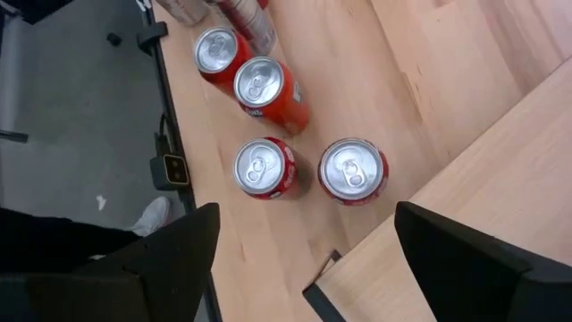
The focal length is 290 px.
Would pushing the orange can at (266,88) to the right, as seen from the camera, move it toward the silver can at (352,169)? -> Yes
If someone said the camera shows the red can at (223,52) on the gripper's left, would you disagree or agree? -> Agree
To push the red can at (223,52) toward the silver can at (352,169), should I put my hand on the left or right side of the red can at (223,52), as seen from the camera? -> Left
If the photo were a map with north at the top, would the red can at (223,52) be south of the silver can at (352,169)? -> No
